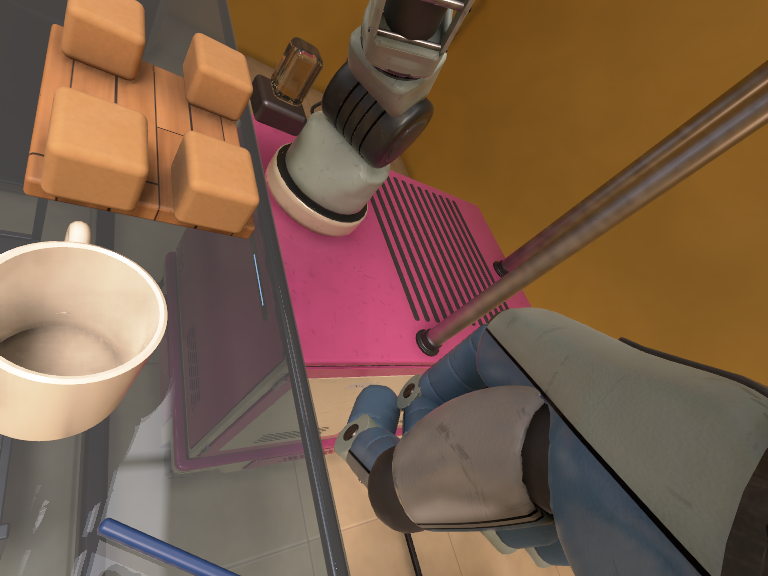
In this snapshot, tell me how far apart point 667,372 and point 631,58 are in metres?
2.105

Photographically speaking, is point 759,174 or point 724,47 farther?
point 724,47

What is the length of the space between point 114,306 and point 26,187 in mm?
138

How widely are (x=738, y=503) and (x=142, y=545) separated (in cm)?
29.0

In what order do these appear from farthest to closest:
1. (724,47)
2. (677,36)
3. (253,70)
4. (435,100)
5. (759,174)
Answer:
(435,100)
(253,70)
(677,36)
(724,47)
(759,174)

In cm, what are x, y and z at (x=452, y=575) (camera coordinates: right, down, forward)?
(20.1, 84.5, 121.7)

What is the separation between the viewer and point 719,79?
1.450 metres

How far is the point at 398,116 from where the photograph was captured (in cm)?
57.3

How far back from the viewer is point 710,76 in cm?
147.1

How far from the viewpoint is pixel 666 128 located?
1.556m

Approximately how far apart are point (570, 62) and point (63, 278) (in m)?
2.184

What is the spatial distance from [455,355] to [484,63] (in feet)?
8.263

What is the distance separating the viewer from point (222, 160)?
0.368 metres

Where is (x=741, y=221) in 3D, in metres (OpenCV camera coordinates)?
(1.175, -0.219, 1.360)

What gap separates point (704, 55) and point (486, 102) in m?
0.954

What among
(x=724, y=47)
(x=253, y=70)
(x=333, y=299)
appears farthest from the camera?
(x=253, y=70)

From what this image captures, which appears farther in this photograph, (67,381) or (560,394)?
(67,381)

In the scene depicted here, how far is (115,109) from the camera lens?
32.5 centimetres

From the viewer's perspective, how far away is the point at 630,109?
65.34 inches

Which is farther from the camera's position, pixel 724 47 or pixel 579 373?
pixel 724 47

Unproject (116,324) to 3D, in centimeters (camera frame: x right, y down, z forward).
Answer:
(-17.8, 2.4, 27.5)

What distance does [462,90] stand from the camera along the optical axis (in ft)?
7.708

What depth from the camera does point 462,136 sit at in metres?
2.309
